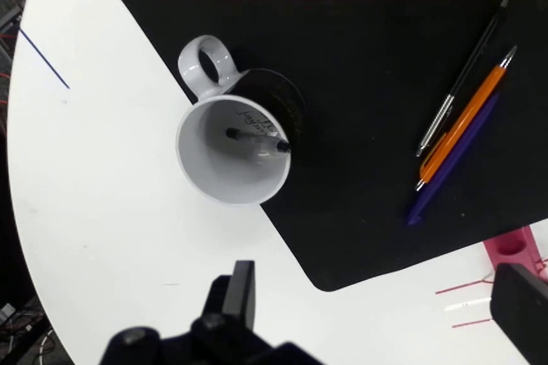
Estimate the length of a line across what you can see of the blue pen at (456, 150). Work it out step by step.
Real span ≈ 13.6 cm
Endpoints: (407, 224), (494, 94)
Span in the image = √((494 − 407)² + (224 − 94)²) = 156 px
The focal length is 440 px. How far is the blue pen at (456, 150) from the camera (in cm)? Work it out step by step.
Distance = focal length × real span ÷ span in the image = 440 × 13.6 ÷ 156 = 38.4 cm
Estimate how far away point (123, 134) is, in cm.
44.6
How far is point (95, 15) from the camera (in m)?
0.389
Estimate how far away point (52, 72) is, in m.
0.425
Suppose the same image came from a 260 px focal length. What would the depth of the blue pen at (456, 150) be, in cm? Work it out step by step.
Distance = focal length × real span ÷ span in the image = 260 × 13.6 ÷ 156 = 22.7 cm
